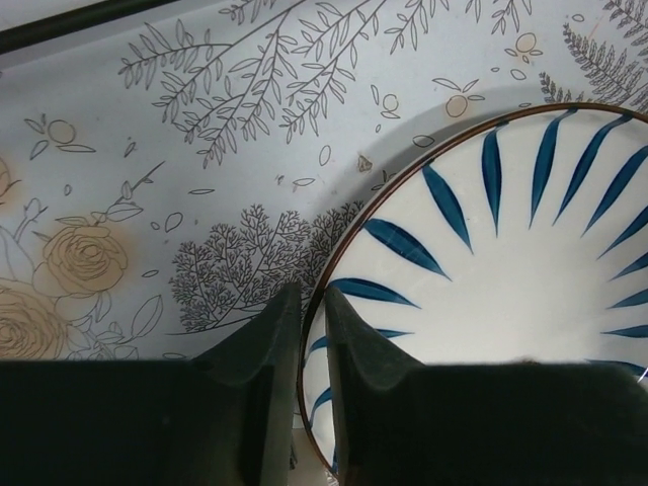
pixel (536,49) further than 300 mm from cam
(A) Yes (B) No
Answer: (B) No
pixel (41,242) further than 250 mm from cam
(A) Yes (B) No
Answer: (B) No
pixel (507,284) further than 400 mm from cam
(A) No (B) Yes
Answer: (A) No
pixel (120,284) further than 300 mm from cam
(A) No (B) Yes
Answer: (A) No
